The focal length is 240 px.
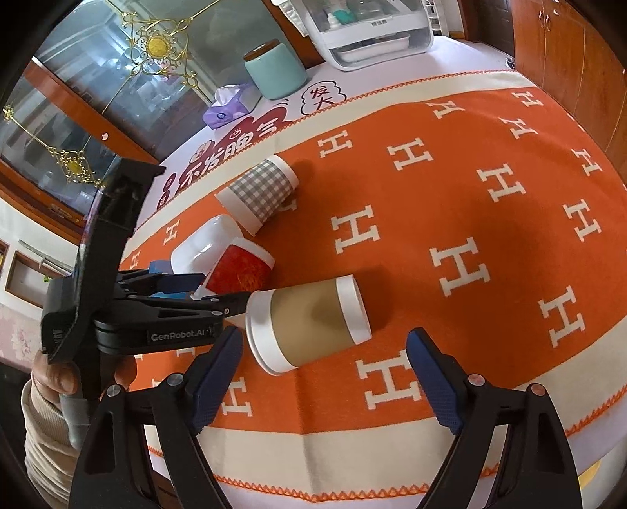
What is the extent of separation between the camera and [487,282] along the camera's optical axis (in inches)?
7.00

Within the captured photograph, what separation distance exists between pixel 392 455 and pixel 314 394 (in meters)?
0.094

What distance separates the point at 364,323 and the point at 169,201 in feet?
1.797

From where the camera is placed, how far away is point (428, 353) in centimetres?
9.4

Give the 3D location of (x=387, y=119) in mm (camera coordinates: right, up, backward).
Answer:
(92, 218, -291)

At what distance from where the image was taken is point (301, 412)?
0.664 feet

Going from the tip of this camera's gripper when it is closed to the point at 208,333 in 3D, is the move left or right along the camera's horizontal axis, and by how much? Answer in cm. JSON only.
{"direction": "left", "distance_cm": 7.5}

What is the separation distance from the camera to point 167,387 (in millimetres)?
68

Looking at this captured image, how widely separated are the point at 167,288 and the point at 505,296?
1.039 feet

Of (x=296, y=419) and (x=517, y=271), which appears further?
(x=296, y=419)

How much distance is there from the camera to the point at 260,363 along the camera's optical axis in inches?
6.71

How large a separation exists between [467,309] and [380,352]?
8.5 centimetres

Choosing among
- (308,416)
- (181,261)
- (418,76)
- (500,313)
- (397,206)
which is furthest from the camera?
(418,76)

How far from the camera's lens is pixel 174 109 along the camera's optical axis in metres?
0.534

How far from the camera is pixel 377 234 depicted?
0.235 metres

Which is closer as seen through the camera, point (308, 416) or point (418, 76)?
point (308, 416)

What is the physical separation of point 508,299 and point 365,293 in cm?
13.5

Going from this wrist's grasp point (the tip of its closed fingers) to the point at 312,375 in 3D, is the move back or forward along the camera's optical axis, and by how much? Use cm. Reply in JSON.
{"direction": "forward", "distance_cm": 8.3}

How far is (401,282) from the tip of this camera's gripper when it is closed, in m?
0.110

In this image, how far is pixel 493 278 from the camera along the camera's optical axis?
176 millimetres

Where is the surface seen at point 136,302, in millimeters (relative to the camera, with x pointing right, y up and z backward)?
(-111, -19, -109)

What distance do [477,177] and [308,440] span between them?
1.065ft

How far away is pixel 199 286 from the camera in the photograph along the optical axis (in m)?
0.236

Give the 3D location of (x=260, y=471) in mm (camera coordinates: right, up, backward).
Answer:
(-70, -225, -189)

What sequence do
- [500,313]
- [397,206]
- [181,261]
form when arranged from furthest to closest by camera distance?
1. [181,261]
2. [397,206]
3. [500,313]

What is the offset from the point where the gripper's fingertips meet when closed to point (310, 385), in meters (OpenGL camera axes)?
(-0.014, -0.074, -0.080)

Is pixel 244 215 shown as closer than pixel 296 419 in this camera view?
No
